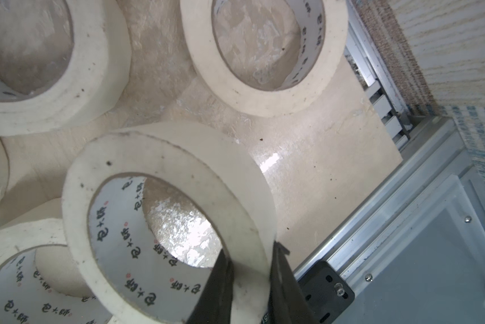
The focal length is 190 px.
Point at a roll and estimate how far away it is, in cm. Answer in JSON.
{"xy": [316, 0], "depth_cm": 13.8}
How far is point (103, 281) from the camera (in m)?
0.102
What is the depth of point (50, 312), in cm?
16.0
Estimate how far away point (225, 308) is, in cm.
6.8
